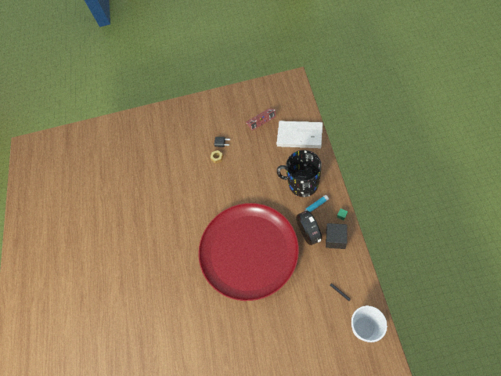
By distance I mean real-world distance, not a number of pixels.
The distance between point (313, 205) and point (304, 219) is 0.10m.
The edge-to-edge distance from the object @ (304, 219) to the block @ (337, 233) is 0.01m.
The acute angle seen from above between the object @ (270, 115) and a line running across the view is 32°.
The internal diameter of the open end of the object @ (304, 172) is 0.09m.
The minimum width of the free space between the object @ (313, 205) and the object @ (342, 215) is 0.04m.
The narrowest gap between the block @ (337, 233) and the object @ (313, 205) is 0.06m.
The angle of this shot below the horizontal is 63°.
